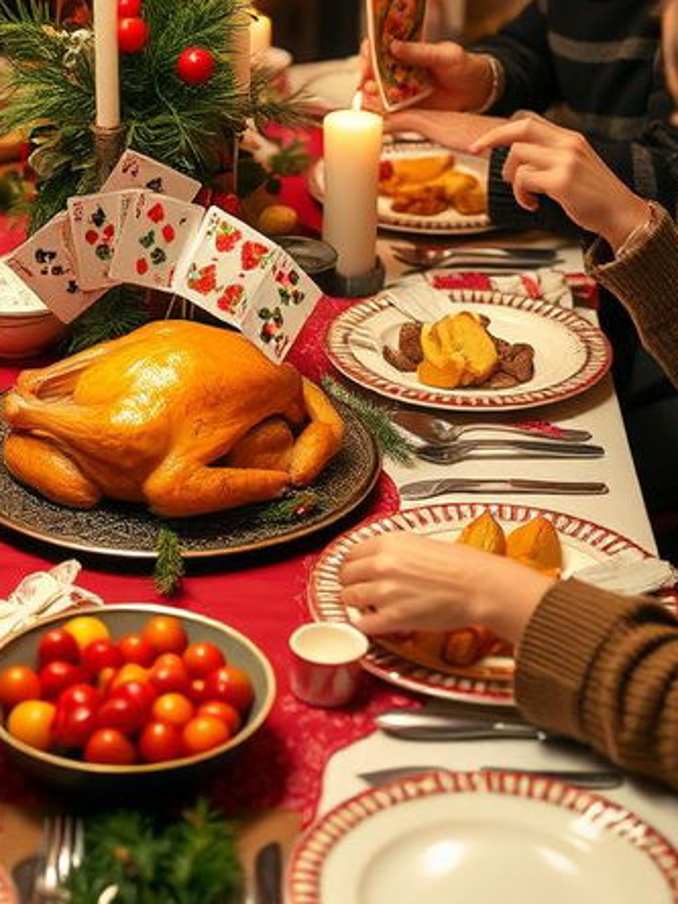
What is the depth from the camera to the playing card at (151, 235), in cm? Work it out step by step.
Opposite edges: (152, 192), (152, 290)
Real size across the view ≈ 9.6 cm
Size in pixels = 290 - 192 = 98 px
Focal length ≈ 1910 px
Depth = focal length · real size / size in pixels = 1910 · 9.6 / 98 = 187.1 cm
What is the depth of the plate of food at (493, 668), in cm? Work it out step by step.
Opposite edges: (323, 553), (677, 613)
Real size across the view ≈ 30.1 cm
Size in pixels = √((677 - 323)² + (613 - 553)²) = 359 px
Depth = focal length · real size / size in pixels = 1910 · 30.1 / 359 = 160.1 cm
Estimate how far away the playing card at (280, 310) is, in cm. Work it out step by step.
Opposite edges: (297, 263), (265, 356)
Real size across the view ≈ 9.5 cm
Size in pixels = √((297 - 265)² + (356 - 263)²) = 98 px
Depth = focal length · real size / size in pixels = 1910 · 9.5 / 98 = 185.2 cm
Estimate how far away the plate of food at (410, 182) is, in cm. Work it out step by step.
Opposite edges: (308, 183), (488, 183)
Real size across the view ≈ 23.7 cm
Size in pixels = 488 - 308 = 180 px
Depth = focal length · real size / size in pixels = 1910 · 23.7 / 180 = 251.5 cm
